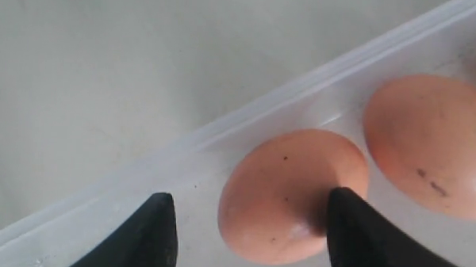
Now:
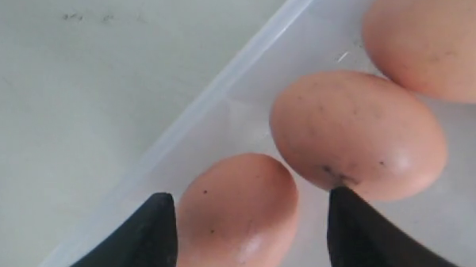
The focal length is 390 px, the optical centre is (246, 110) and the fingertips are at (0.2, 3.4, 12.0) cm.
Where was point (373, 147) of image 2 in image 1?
out of view
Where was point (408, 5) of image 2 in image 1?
out of view
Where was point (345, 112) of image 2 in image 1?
[467, 128]
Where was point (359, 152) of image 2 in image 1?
[464, 169]
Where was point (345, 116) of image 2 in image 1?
[466, 131]
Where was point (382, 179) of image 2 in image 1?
[472, 200]
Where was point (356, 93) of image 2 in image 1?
out of view
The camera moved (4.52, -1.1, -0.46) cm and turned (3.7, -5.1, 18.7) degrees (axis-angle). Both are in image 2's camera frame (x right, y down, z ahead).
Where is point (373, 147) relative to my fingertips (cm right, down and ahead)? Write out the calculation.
Same point in image 1: out of view, so can't triangulate
Estimated depth ≈ 11.6 cm
Right of the camera = (x - centre x) · depth / focal length = (373 - 246) · 11.6 / 390 = 3.8 cm
Down from the camera = (y - centre y) · depth / focal length = (147 - 110) · 11.6 / 390 = 1.1 cm
From the fingertips = (right, down, depth) - fingertips = (3.8, 1.1, 11.6) - (0.2, 3.4, 12.0) = (3.6, -2.3, -0.4) cm
Between the fingers? no
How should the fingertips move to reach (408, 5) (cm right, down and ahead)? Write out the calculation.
Same point in image 1: out of view, so can't triangulate
Estimated depth ≈ 12.1 cm
Right of the camera = (x - centre x) · depth / focal length = (408 - 246) · 12.1 / 390 = 5.0 cm
Down from the camera = (y - centre y) · depth / focal length = (5 - 110) · 12.1 / 390 = -3.3 cm
From the fingertips = (right, down, depth) - fingertips = (5.0, -3.3, 12.1) - (0.2, 3.4, 12.0) = (4.8, -6.7, 0.1) cm
Between the fingers? no
